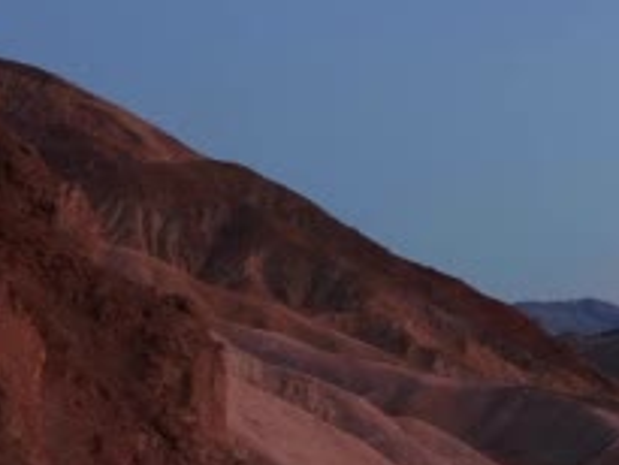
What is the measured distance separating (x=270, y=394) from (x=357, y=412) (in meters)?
3.76

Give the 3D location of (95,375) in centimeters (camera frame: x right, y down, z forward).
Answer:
(-236, 158, 2676)

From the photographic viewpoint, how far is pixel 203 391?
93.6ft

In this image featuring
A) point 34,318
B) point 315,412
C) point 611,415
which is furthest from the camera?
point 611,415

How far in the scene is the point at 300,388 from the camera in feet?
139

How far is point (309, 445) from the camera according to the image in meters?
36.2

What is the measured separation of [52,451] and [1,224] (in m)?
4.01

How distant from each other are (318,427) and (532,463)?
1985 cm

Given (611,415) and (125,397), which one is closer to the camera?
(125,397)

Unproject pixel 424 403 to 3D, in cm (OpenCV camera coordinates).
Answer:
(284, 423, 5982)

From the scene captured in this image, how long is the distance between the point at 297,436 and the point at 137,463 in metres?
10.6

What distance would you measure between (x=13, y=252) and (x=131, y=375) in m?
2.01

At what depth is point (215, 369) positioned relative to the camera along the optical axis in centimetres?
2886

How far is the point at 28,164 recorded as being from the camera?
29833 millimetres

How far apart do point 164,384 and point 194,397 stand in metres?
0.70

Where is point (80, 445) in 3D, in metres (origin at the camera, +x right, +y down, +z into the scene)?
(-2.40, 2.23, 25.45)

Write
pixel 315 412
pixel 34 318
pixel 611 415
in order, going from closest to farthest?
pixel 34 318 → pixel 315 412 → pixel 611 415

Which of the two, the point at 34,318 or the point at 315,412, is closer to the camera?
the point at 34,318

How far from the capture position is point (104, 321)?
27.8 metres

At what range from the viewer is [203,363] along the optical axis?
28.4 m

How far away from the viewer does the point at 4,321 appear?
80.6 ft

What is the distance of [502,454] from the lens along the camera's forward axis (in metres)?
57.6
